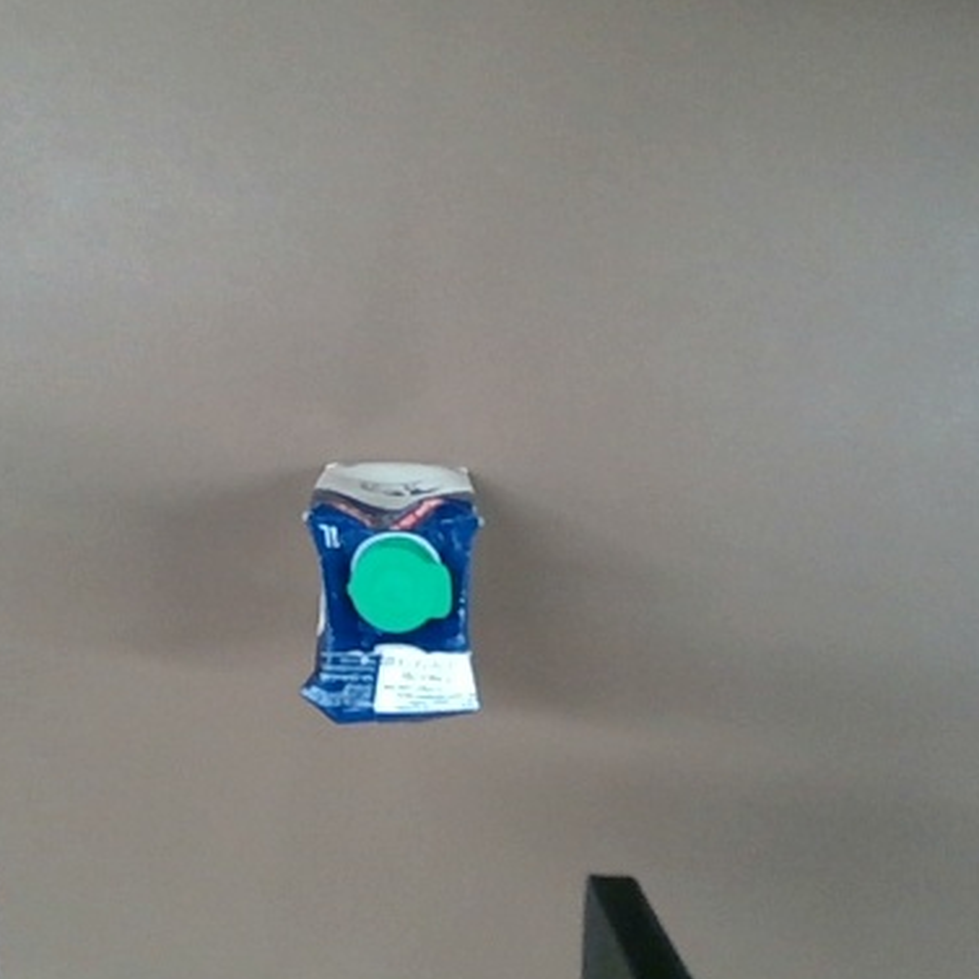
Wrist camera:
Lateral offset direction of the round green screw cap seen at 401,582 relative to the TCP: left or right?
Right
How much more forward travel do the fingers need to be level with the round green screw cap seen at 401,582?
18.2 cm
